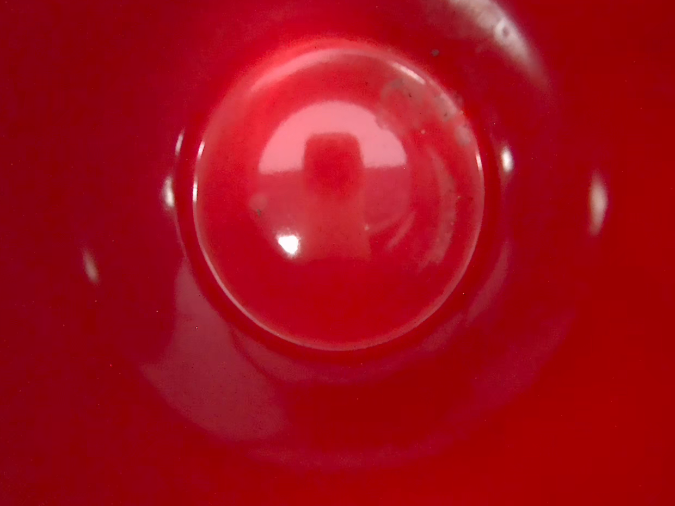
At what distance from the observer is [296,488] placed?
7.9 centimetres

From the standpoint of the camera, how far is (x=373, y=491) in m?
0.081

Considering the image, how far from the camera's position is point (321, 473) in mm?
77

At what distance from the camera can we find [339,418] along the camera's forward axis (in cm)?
10.0
